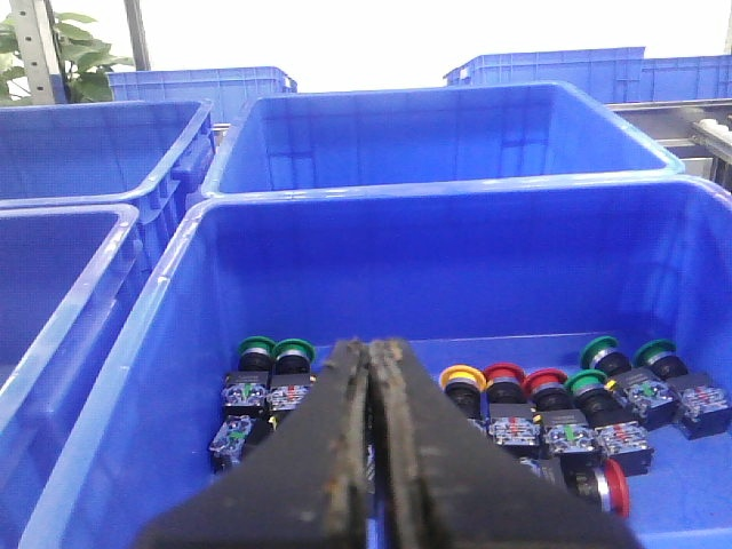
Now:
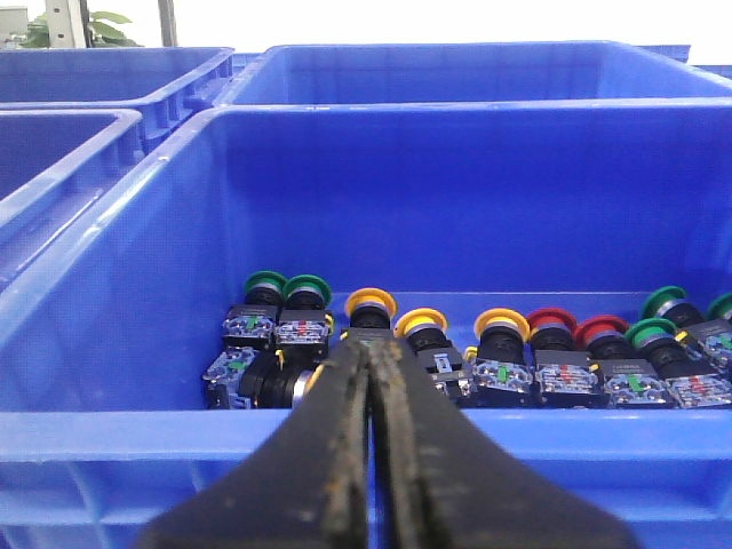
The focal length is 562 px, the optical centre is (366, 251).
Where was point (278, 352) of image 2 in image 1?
[271, 420]
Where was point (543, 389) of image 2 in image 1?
[495, 442]
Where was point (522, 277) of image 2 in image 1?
[480, 325]
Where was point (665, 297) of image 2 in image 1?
[600, 346]
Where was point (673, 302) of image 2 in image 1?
[606, 351]
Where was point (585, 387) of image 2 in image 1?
[529, 438]
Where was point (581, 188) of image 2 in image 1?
[527, 252]
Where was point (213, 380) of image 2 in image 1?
[218, 450]
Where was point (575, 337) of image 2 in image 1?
[523, 388]
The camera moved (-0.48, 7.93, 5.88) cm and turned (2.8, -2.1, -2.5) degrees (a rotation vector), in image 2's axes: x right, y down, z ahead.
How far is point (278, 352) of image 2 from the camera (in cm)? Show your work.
Match in image 1: (271, 420)
Lens distortion: small
Without the rotation = (271, 420) rotated by (-2.8, 2.1, 2.5) degrees = (283, 445)
Shift in y = 445 - 352 = 93 px
Pixels from centre = 445 - 251 = 194 px
Depth = (focal length * move down - pixels from centre * move ahead) / shift = (562 * 7.93 - 194 * 5.88) / 93 = (4456.66 - 1140.72) / 93 = 3315.94 / 93 = 35.7 cm
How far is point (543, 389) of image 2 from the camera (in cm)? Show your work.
Match in image 1: (495, 442)
Lens distortion: small
Without the rotation = (495, 442) rotated by (-2.8, 2.1, 2.5) degrees = (510, 481)
Shift in y = 481 - 389 = 92 px
Pixels from centre = 481 - 251 = 230 px
Depth = (focal length * move down - pixels from centre * move ahead) / shift = (562 * 7.93 - 230 * 5.88) / 92 = (4456.66 - 1352.4) / 92 = 3104.26 / 92 = 33.7 cm
